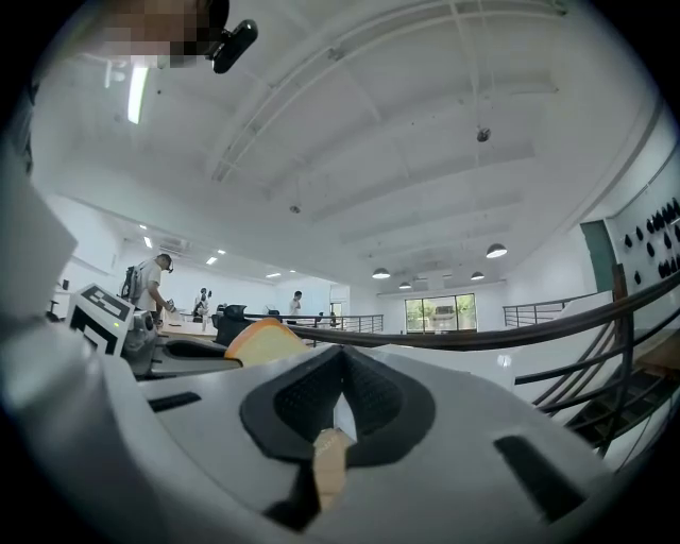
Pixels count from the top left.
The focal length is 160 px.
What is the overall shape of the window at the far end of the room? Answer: Rectangular.
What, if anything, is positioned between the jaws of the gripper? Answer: A flat, tan object with a pale, pointed upper part is between the dark jaws of the gripper.
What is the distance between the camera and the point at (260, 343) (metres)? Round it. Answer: Close to 0.2 m.
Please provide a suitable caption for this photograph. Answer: A wide-angle view from a gripper shows a bright white room with railings, ceiling lights and people in the background.
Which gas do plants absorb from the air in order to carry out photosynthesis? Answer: Plants absorb carbon dioxide from the air for photosynthesis.
